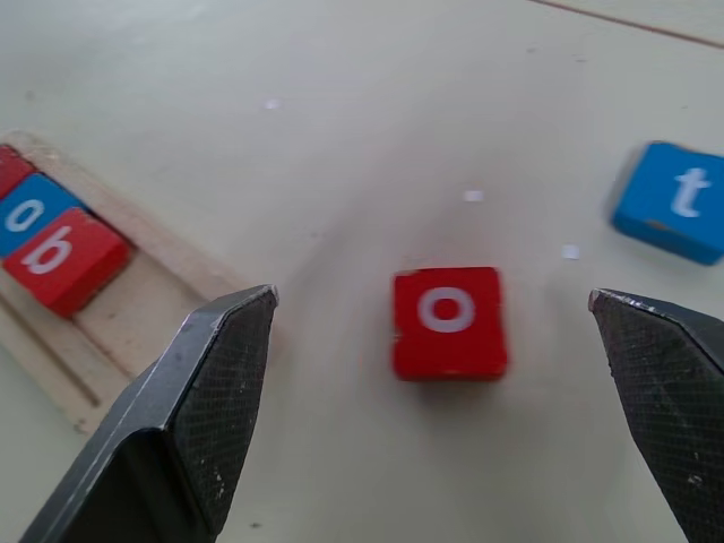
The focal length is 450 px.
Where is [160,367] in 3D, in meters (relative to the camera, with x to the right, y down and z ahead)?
(-0.029, 0.014, 0.066)

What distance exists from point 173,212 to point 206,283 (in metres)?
0.035

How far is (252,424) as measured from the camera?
85 millimetres

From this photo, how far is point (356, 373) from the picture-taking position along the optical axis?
0.401 feet

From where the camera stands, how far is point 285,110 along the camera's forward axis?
17.5 cm

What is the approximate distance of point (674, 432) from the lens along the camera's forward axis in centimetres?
7.2

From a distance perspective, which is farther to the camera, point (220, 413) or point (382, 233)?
point (382, 233)

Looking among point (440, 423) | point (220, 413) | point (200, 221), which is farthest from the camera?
point (200, 221)

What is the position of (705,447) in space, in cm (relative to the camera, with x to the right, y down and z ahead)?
(5.2, 2.6, 6.6)

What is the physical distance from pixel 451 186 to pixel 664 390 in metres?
0.090

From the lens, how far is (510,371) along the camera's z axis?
116 millimetres

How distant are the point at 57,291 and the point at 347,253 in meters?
0.090

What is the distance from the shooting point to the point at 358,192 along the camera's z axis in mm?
153

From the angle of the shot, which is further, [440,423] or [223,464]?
[440,423]

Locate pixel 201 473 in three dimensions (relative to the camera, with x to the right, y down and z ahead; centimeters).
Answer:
(-2.2, 2.9, 6.4)

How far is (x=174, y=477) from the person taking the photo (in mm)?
61

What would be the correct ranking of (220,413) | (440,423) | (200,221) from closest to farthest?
(220,413) → (440,423) → (200,221)

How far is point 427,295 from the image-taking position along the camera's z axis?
0.121m

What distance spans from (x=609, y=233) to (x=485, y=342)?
5.6 cm

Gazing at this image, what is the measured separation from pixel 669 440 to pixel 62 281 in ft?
0.523

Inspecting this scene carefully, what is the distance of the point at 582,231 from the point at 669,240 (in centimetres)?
2.4

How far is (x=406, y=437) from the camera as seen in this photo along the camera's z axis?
0.112 meters

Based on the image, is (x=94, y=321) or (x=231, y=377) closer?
(x=231, y=377)
